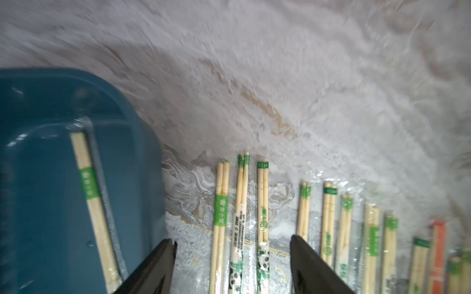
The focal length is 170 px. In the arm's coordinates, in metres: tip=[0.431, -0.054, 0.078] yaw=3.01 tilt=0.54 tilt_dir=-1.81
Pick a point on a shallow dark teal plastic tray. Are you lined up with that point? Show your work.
Shallow dark teal plastic tray: at (49, 260)
Where the gripper would land: (227, 211)
Gap right in the image ≈ -0.162 m
Gap up in the image ≈ -0.039 m
Image right, in the arm's axes = (cos(yaw), sin(yaw)) = (cos(3.01), sin(3.01)) = (-0.991, 0.131)
Image up, in the arm's axes = (-sin(yaw), cos(yaw)) = (-0.131, -0.991)
Move = gap right × image right + gap up × image up = -0.162 × (-0.991, 0.131) + (-0.039) × (-0.131, -0.991) = (0.166, 0.017) m
Target = tip + move = (0.431, -0.054) + (0.166, 0.017) = (0.597, -0.037) m
Distance to move = √(0.166² + 0.017²) = 0.167 m
Lined up (within 0.02 m)? 0.167 ≥ 0.02, so no
